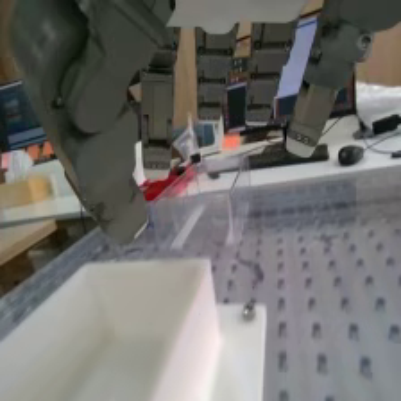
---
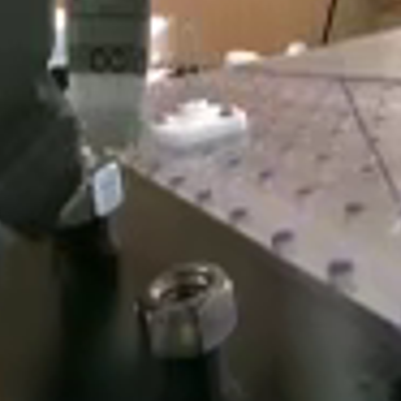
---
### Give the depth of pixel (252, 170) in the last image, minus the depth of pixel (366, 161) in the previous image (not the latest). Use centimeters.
-49.0 centimeters.

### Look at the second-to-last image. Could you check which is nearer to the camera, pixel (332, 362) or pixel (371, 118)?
Pixel (332, 362).

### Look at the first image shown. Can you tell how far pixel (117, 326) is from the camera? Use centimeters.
20.4 centimeters.

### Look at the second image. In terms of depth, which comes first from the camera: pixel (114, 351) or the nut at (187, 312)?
The nut at (187, 312).

